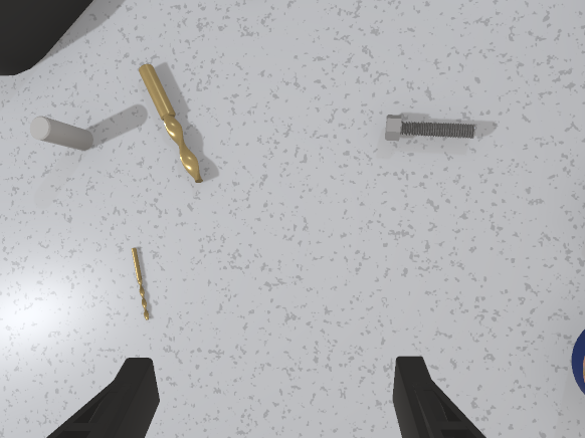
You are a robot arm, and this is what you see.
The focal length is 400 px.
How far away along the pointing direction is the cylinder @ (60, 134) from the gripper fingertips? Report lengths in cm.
20.0 cm
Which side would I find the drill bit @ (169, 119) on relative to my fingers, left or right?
Left
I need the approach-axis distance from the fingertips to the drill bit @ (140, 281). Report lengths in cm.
17.9 cm
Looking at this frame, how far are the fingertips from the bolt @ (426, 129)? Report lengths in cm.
20.5 cm
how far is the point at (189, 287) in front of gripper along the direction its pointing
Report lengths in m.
0.173 m
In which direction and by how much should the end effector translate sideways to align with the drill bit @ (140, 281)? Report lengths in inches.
Left by 4.7 in
